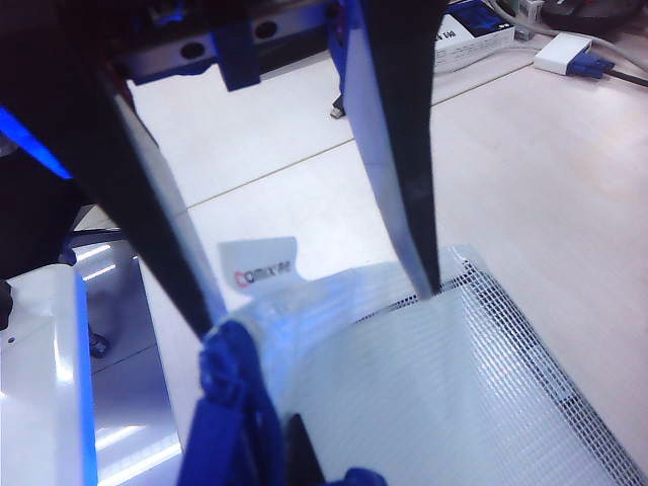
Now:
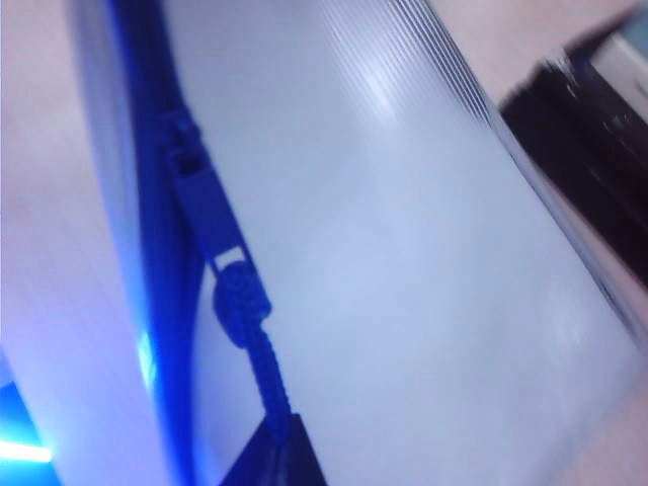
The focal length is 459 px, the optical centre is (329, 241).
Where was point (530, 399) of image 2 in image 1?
out of view
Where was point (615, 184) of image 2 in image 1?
out of view
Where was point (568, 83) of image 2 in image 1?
out of view
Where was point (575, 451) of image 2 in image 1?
out of view
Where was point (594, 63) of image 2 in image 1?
out of view
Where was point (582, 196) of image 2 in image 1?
out of view
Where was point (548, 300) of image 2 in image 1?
out of view
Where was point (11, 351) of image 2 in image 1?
out of view
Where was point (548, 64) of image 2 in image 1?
out of view
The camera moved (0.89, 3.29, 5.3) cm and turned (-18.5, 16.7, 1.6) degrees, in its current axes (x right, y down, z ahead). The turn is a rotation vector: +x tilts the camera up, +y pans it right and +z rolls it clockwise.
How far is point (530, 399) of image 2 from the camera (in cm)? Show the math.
In image 1: out of view, so can't triangulate
Depth ≈ 24.6 cm
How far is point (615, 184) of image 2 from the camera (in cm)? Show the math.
In image 1: out of view, so can't triangulate
Depth ≈ 26.7 cm
